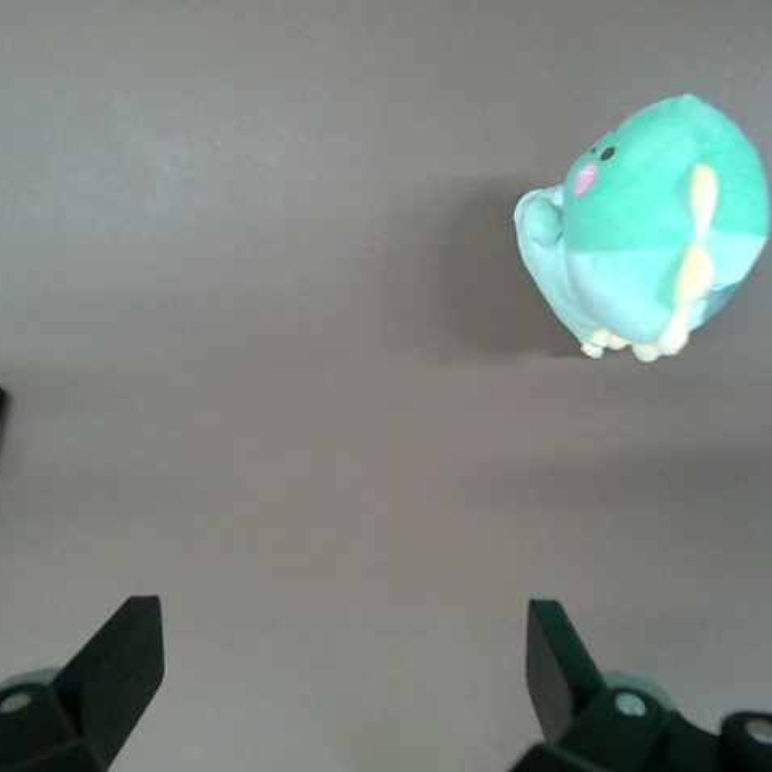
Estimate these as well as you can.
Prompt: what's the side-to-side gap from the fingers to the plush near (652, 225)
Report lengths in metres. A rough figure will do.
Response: 0.14 metres right

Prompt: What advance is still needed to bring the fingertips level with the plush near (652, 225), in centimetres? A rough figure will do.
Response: 16 centimetres

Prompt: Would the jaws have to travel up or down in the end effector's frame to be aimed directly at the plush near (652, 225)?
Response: up

